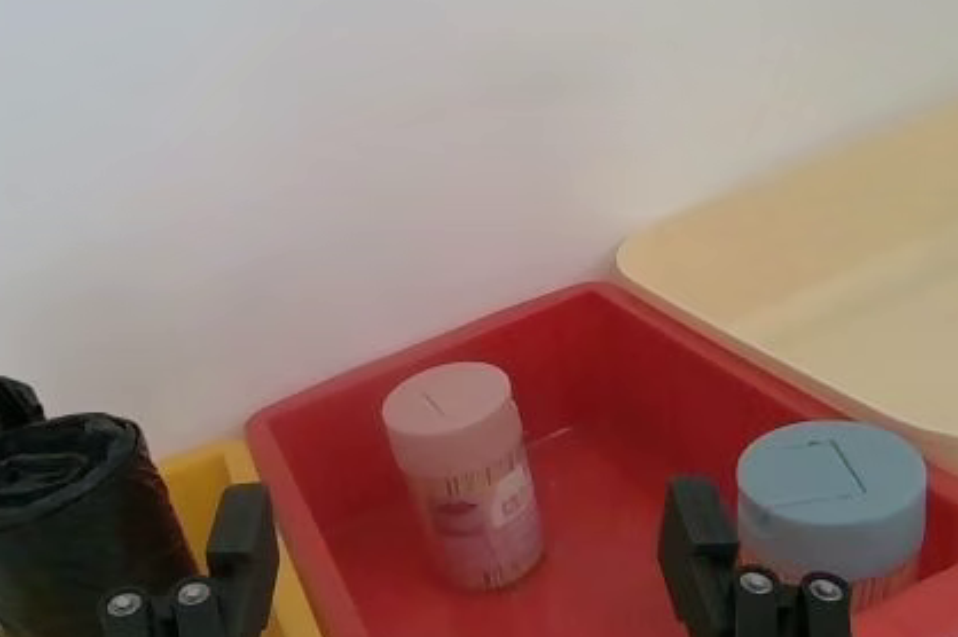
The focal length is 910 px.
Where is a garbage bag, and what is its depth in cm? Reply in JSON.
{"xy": [56, 516], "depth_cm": 18.4}
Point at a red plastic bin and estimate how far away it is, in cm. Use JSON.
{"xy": [631, 397], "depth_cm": 44.8}
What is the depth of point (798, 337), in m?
0.515
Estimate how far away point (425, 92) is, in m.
0.392
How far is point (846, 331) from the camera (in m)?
0.520
